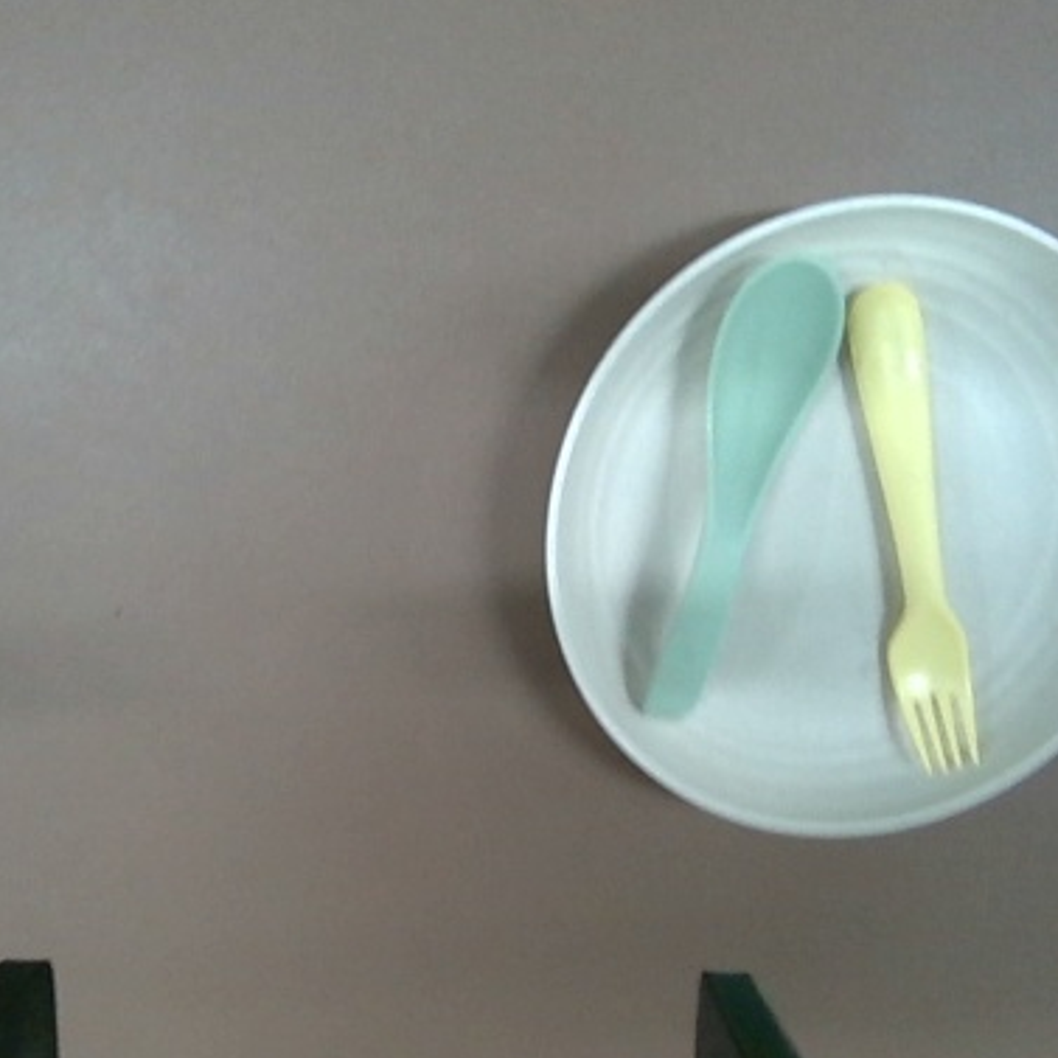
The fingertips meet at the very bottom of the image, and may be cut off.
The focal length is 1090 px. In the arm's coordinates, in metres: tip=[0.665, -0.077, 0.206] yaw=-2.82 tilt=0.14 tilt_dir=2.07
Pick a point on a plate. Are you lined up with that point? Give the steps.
Plate: pixel (1050, 397)
Spot straight below the gripper: (399, 668)
Gap right in the image ≈ 0.212 m
Gap up in the image ≈ 0.084 m
Image right, in the arm's axes = (cos(yaw), sin(yaw)) = (cos(-2.82), sin(-2.82)) = (-0.949, -0.316)
Image up, in the arm's axes = (-sin(yaw), cos(yaw)) = (0.316, -0.949)
Move = gap right × image right + gap up × image up = 0.212 × (-0.949, -0.316) + 0.084 × (0.316, -0.949) = (-0.175, -0.147) m
Goal = tip + move = (0.665, -0.077) + (-0.175, -0.147) = (0.490, -0.224) m
Distance to move = √((-0.175)² + (-0.147)²) = 0.229 m
Lined up (within 0.02 m)? 0.229 ≥ 0.02, so no
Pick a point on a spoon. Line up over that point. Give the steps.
Spoon: pixel (784, 321)
Spot straight below the gripper: (399, 668)
Gap right in the image ≈ 0.119 m
Gap up in the image ≈ 0.109 m
Image right, in the arm's axes = (cos(yaw), sin(yaw)) = (cos(-2.82), sin(-2.82)) = (-0.949, -0.316)
Image up, in the arm's axes = (-sin(yaw), cos(yaw)) = (0.316, -0.949)
Move = gap right × image right + gap up × image up = 0.119 × (-0.949, -0.316) + 0.109 × (0.316, -0.949) = (-0.078, -0.141) m
Goal = tip + move = (0.665, -0.077) + (-0.078, -0.141) = (0.587, -0.218) m
Distance to move = √((-0.078)² + (-0.141)²) = 0.161 m
Lined up to begin with (within 0.02 m)? 0.161 ≥ 0.02, so no
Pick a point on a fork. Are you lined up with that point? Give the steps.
Fork: pixel (927, 649)
Spot straight below the gripper: (399, 668)
Gap right in the image ≈ 0.177 m
Gap up in the image ≈ 0.002 m
Image right, in the arm's axes = (cos(yaw), sin(yaw)) = (cos(-2.82), sin(-2.82)) = (-0.949, -0.316)
Image up, in the arm's axes = (-sin(yaw), cos(yaw)) = (0.316, -0.949)
Move = gap right × image right + gap up × image up = 0.177 × (-0.949, -0.316) + 0.002 × (0.316, -0.949) = (-0.167, -0.058) m
Goal = tip + move = (0.665, -0.077) + (-0.167, -0.058) = (0.498, -0.135) m
Distance to move = √((-0.167)² + (-0.058)²) = 0.177 m
Lined up (within 0.02 m)? 0.177 ≥ 0.02, so no
